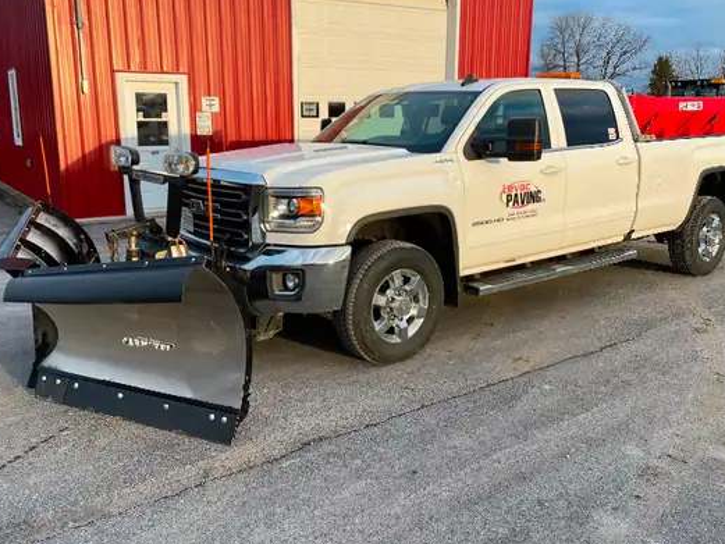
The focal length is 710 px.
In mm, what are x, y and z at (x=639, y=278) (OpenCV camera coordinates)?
(2899, 72, 7417)

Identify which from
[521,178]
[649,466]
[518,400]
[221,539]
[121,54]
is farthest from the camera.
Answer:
[121,54]

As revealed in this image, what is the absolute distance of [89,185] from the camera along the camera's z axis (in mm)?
10805

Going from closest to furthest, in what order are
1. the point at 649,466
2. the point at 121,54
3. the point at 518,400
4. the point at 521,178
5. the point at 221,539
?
the point at 221,539, the point at 649,466, the point at 518,400, the point at 521,178, the point at 121,54

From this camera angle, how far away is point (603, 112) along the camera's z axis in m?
6.25

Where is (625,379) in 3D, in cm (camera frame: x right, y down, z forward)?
(173, 70, 467)

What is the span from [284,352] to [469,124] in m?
2.15

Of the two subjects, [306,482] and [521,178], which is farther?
[521,178]

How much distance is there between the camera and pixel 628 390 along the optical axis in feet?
14.7

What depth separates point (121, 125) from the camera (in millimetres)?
10864

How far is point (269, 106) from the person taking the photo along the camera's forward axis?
12.4 m

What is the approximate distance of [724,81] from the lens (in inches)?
1029

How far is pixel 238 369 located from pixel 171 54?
8.61 metres

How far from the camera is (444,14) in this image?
14.1 m

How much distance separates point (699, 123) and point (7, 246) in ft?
23.9

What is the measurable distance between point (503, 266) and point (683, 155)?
105 inches

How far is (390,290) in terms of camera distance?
479 centimetres

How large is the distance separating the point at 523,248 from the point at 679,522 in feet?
9.25

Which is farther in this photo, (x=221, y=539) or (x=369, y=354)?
(x=369, y=354)

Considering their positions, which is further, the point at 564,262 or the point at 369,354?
the point at 564,262

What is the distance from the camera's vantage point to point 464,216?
16.6 ft

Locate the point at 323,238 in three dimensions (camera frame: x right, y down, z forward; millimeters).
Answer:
(-241, -207, 4363)

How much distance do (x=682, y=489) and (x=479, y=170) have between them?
2.59 meters
